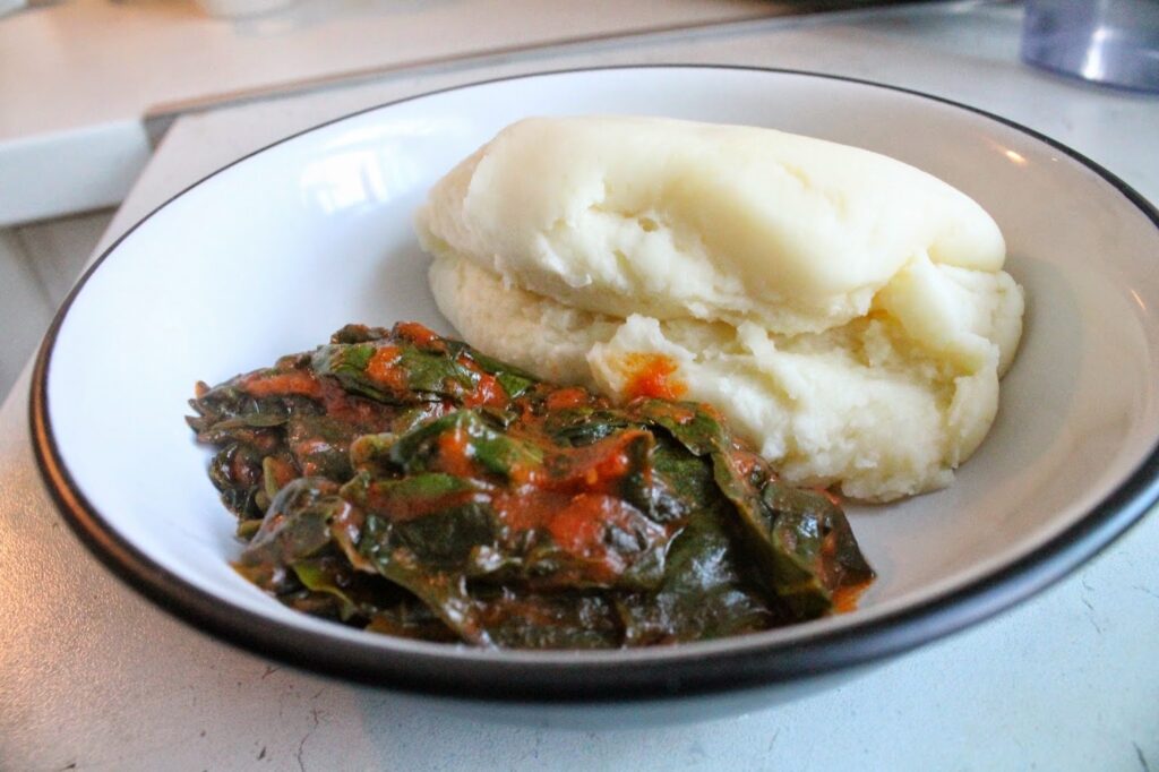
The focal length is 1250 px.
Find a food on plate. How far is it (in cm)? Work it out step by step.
Position in the image: (509, 504)
Endpoints: (198, 435), (870, 574)
Size in the image = √((870 - 198)² + (574 - 435)²) = 686 px
True size ≈ 12.2 cm
Depth = focal length · true size / size in the image = 1250 · 12.2 / 686 = 22.2 cm
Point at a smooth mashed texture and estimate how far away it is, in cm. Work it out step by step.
Position in the image: (737, 284)
Endpoints: (431, 196), (1006, 363)
Size in the image = √((1006 - 431)² + (363 - 196)²) = 599 px
True size ≈ 12.6 cm
Depth = focal length · true size / size in the image = 1250 · 12.6 / 599 = 26.3 cm
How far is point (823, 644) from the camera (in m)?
0.17
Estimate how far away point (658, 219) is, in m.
0.27
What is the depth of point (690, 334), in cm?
27.2
